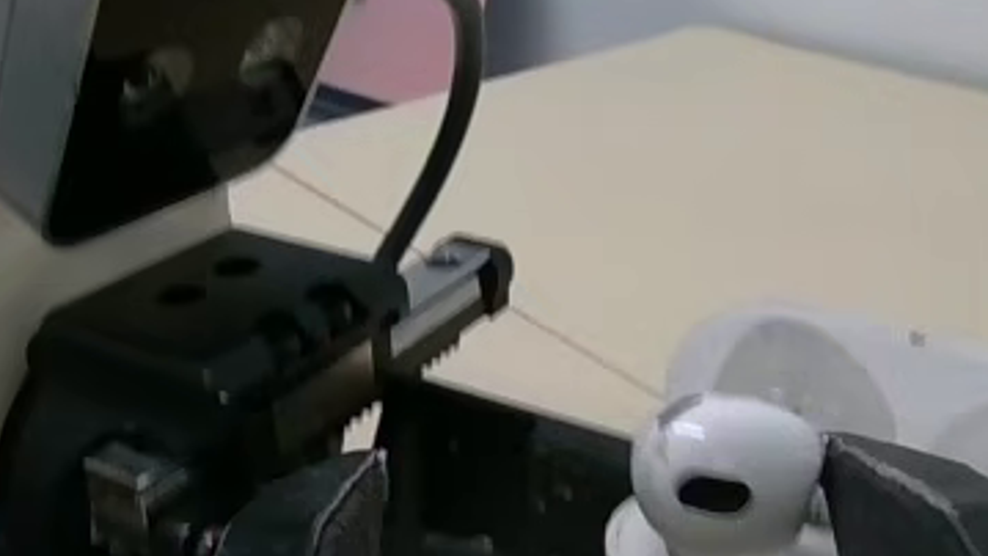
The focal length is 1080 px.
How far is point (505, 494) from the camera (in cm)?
14.5
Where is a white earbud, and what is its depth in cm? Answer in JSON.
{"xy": [725, 466], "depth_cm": 9.5}
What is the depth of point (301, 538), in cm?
8.1
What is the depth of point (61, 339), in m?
0.126
